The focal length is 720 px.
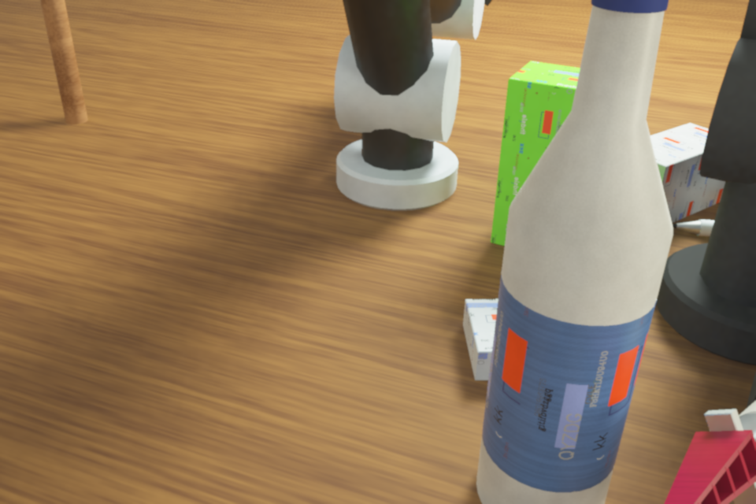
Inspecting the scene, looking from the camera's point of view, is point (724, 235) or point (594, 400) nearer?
point (594, 400)

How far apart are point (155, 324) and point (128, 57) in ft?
2.674

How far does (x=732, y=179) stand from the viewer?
521 mm

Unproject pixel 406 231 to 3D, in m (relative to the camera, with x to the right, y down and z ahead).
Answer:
(0.029, -0.021, 0.718)

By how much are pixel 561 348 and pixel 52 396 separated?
0.357 m

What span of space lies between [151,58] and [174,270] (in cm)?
71.5

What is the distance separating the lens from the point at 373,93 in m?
0.712

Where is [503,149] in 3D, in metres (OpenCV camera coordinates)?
(0.113, -0.093, 0.649)

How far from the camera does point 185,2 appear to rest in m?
1.635

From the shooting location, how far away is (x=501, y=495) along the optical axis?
0.406 metres

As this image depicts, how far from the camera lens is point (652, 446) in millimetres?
470

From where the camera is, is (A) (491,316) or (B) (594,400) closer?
(B) (594,400)

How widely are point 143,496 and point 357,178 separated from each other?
0.409 m

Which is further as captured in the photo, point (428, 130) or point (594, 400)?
point (428, 130)

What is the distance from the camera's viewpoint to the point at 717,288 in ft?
1.850

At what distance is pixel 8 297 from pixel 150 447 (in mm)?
236

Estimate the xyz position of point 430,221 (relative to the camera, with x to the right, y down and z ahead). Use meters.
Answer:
(0.054, -0.031, 0.736)

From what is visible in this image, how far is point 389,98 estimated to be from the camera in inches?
27.94

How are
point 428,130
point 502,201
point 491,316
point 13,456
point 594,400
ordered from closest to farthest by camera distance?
point 594,400, point 13,456, point 491,316, point 502,201, point 428,130

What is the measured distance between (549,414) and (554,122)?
32.7 cm

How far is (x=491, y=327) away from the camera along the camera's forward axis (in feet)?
1.756

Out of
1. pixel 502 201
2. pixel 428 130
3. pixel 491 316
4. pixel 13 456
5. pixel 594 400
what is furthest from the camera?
pixel 428 130

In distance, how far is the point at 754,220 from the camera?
1.714ft
